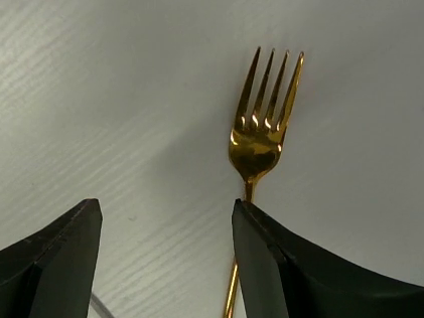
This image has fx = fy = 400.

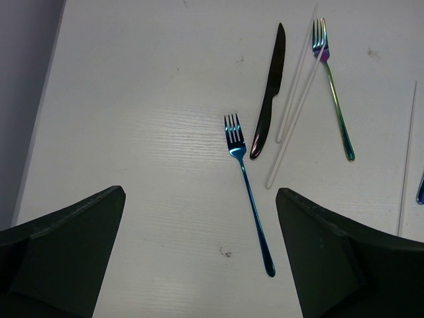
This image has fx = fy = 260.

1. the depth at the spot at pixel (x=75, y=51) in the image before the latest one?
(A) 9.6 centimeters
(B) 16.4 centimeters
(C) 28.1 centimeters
B
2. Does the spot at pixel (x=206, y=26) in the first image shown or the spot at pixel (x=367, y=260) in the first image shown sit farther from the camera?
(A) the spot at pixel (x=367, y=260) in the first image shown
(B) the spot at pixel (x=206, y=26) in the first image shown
A
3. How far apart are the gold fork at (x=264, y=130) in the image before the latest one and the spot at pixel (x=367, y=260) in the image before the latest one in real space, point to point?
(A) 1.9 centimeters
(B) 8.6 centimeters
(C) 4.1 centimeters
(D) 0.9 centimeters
B
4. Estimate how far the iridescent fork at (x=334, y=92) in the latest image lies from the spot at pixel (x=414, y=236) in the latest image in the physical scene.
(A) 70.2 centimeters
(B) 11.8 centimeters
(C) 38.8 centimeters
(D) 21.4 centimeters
D
